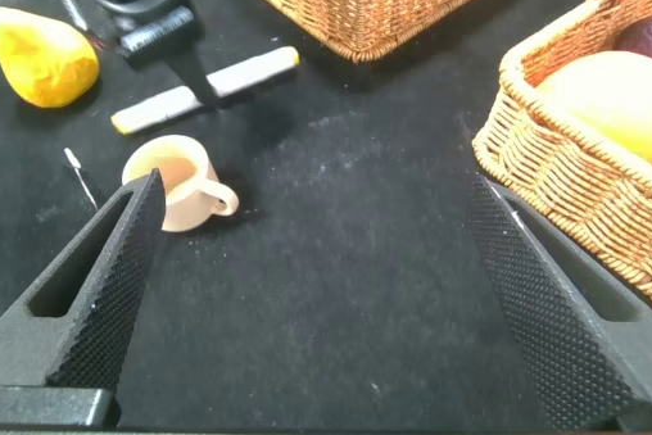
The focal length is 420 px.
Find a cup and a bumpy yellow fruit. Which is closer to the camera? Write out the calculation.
Cup: at (200, 198), depth: about 25.9 cm
Bumpy yellow fruit: at (44, 51), depth: about 32.6 cm
Depths: 25.9 < 32.6
Closer to the camera: cup
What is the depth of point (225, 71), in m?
0.351
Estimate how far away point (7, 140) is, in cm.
35.2
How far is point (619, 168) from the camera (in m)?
0.188
